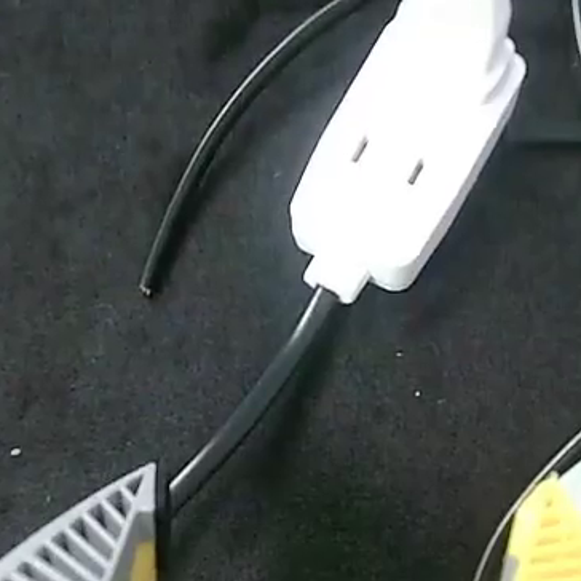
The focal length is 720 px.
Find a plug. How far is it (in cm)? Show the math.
Pixel: (409, 139)
Edges: (341, 104), (476, 180)
Span in the image = √((476 - 341)² + (180 - 104)²) = 155 px
Real span ≈ 3.1 cm
Distance from the camera = focal length · real span / span in the image = 720 · 3.1 / 155 = 14.4 cm
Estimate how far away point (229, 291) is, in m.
0.17
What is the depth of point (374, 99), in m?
0.14
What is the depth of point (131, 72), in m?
0.19
